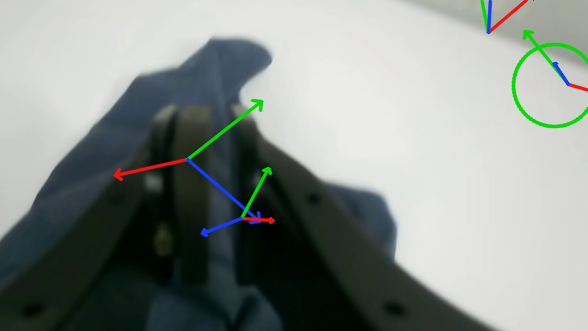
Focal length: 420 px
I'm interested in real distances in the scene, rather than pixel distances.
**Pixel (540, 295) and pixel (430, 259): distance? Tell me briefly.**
That's roughly 0.069 m.

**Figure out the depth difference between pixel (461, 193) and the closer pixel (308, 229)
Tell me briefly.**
The gap is 0.245 m.

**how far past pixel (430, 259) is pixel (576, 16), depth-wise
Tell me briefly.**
About 0.148 m.

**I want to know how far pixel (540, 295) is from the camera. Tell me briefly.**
0.293 m, roughly.

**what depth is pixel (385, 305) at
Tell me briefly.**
Its depth is about 0.062 m.

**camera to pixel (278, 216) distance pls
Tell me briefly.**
Somewhere near 0.085 m.

